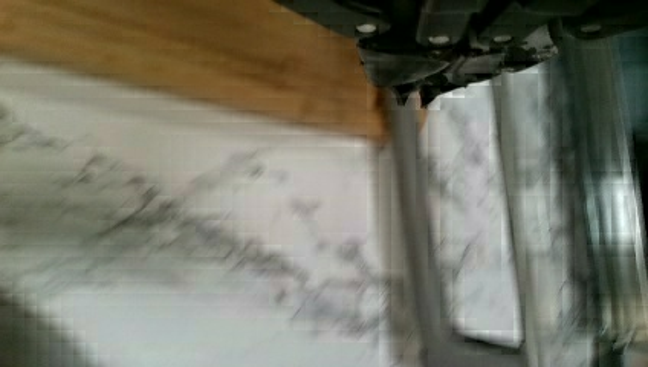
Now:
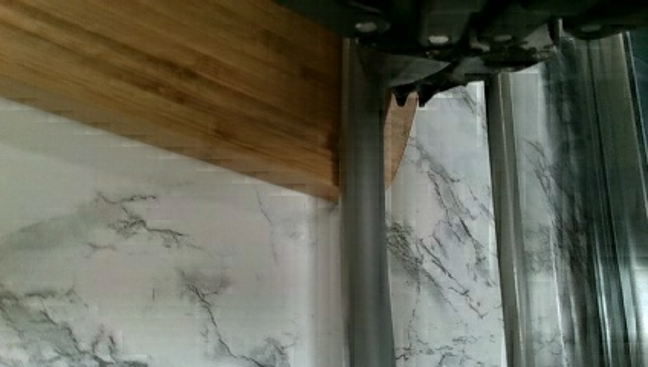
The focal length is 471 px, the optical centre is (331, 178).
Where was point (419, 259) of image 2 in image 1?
[445, 179]
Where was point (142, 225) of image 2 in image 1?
[265, 170]
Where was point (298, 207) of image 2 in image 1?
[359, 149]
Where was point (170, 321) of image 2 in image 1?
[289, 230]
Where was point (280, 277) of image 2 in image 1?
[351, 198]
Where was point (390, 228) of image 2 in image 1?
[423, 159]
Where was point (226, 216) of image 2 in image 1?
[314, 160]
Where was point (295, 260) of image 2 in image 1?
[360, 187]
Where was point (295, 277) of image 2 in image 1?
[361, 198]
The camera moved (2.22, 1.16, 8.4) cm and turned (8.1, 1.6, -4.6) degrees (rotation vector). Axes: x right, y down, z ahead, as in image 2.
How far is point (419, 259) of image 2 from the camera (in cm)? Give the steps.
Match in image 1: (445, 179)
Lens distortion: small
Corrected for the turn = (445, 179) rotated by (-8.1, -1.6, 4.6) degrees = (429, 254)
Shift in x = 429 - 419 = 10 px
Pixels from centre = 429 - 331 = 98 px
Depth = (focal length × move right - pixels from centre × move ahead) / shift = (471 × 2.22 - 98 × 8.4) / 10 = (1045.62 - 823.2) / 10 = 222.42 / 10 = 22.2 cm
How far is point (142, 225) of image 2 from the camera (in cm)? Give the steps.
Match in image 1: (265, 170)
Lens distortion: small
Corrected for the turn = (265, 170) rotated by (-8.1, -1.6, 4.6) degrees = (249, 231)
Shift in x = 249 - 142 = 107 px
Pixels from centre = 249 - 331 = -82 px
Depth = (focal length × move right - pixels from centre × move ahead) / shift = (471 × 2.22 - (-82) × 8.4) / 107 = (1045.62 - (-688.8)) / 107 = 1734.42 / 107 = 16.2 cm
